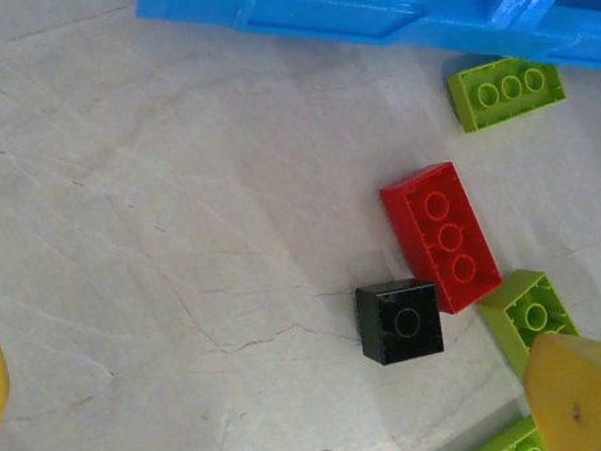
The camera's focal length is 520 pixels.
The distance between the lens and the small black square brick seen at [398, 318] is 0.230 meters.
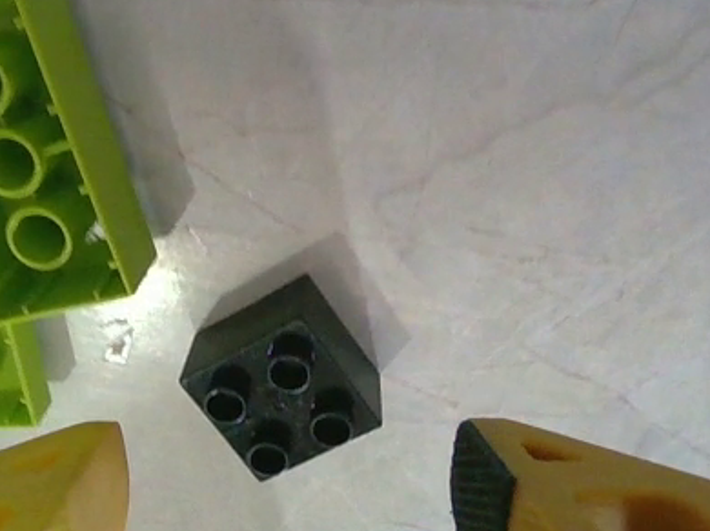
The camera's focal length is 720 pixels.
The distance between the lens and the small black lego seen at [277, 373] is 0.147 meters.
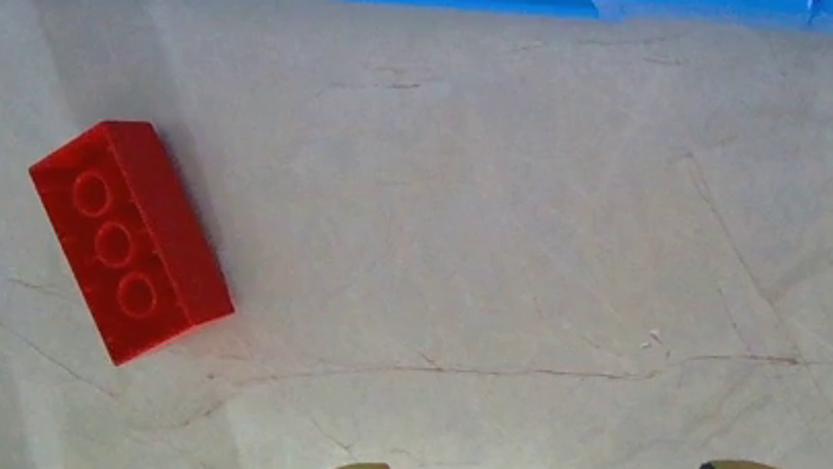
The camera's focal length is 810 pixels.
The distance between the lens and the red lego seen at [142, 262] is 0.229 meters.
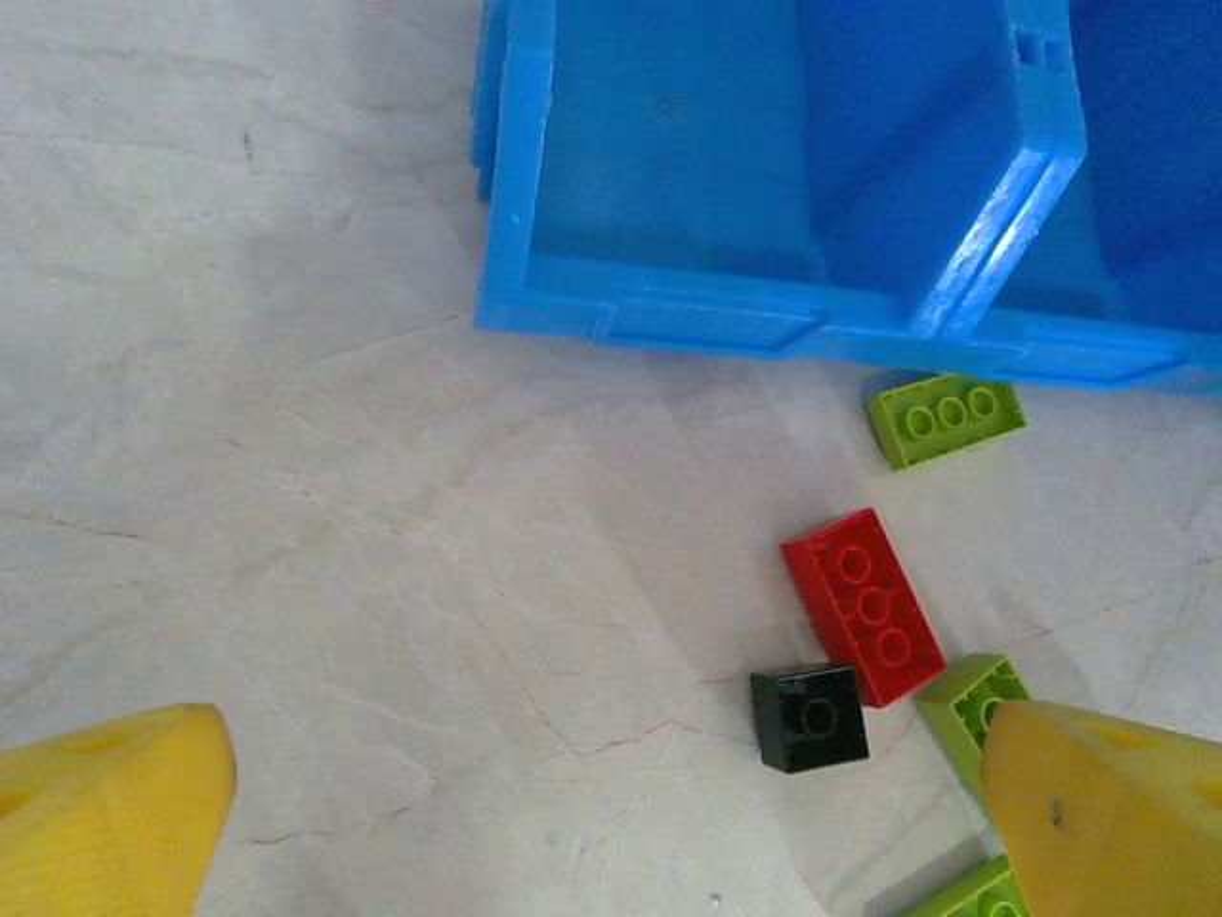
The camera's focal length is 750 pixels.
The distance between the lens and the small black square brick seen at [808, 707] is 0.252 meters.
